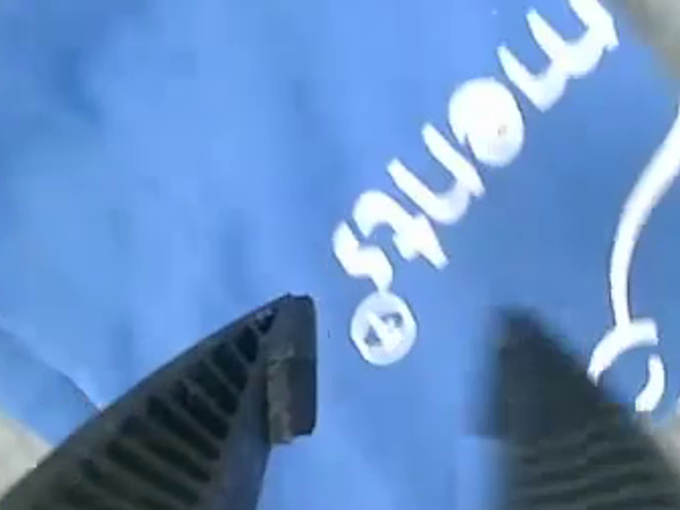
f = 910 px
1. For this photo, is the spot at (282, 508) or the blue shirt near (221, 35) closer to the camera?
It looks like the blue shirt near (221, 35) is nearer.
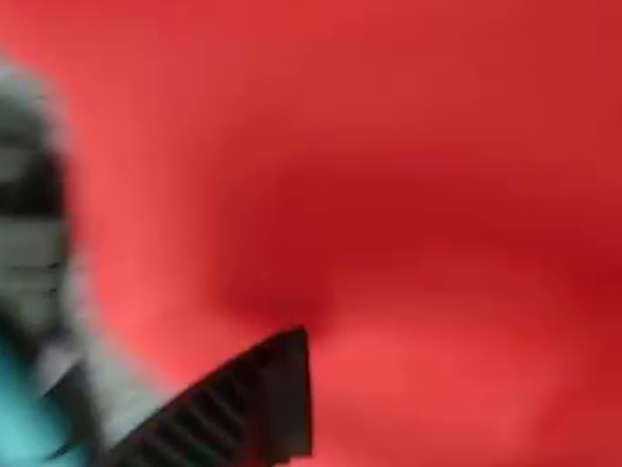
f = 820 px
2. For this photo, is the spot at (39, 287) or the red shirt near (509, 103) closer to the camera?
It looks like the red shirt near (509, 103) is nearer.
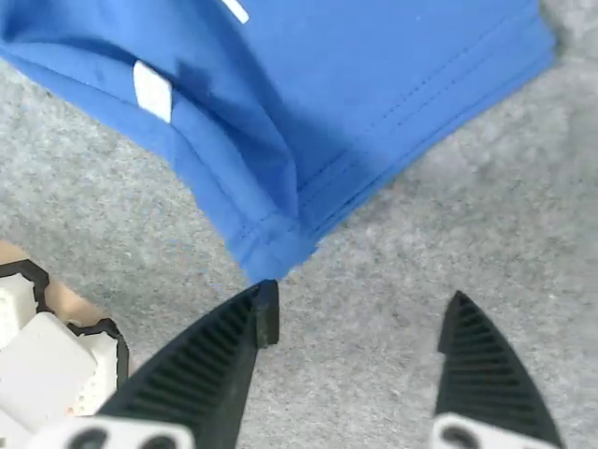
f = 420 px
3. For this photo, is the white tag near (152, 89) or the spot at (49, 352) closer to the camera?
It looks like the white tag near (152, 89) is nearer.
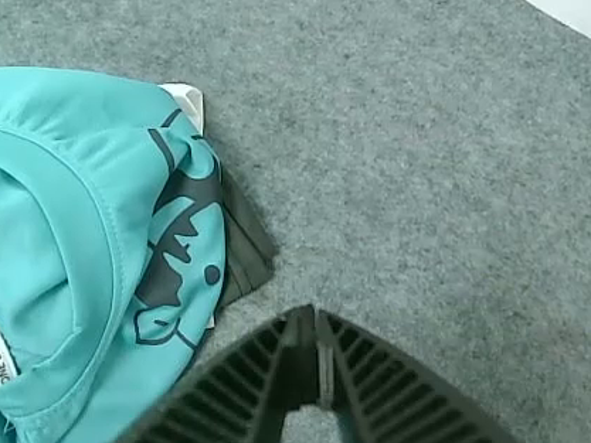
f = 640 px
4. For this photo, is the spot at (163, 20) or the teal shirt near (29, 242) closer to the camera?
It looks like the teal shirt near (29, 242) is nearer.
